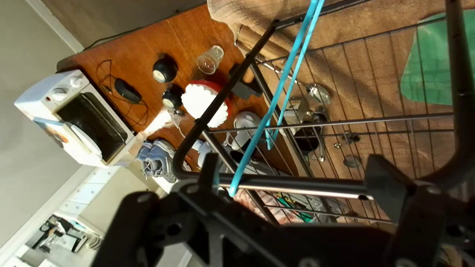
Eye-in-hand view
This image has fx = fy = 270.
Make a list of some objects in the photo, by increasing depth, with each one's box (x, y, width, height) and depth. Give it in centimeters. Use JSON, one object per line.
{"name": "green cloth", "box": [400, 10, 75, 95], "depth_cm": 48.6}
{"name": "metal ladle", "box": [306, 83, 25, 23], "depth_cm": 61.9}
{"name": "black wire rack", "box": [173, 0, 302, 227], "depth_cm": 62.0}
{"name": "clear drinking glass", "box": [197, 45, 27, 30], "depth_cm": 64.4}
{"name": "red and white bowl", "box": [181, 80, 50, 48], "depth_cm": 71.2}
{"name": "black round speaker", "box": [152, 55, 26, 28], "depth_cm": 74.8}
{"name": "black round speaker", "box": [162, 85, 21, 24], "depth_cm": 81.7}
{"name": "black computer mouse", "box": [114, 78, 28, 26], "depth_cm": 93.9}
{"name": "white toaster oven", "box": [14, 70, 122, 97], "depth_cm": 96.8}
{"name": "blue sneaker", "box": [148, 139, 28, 44], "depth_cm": 111.5}

